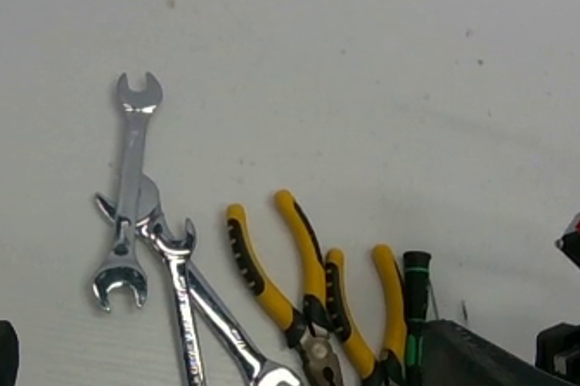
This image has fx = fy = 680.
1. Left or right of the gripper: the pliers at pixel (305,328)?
I'd say right.
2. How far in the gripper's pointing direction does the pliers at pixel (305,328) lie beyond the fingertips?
14.9 centimeters from the fingertips.
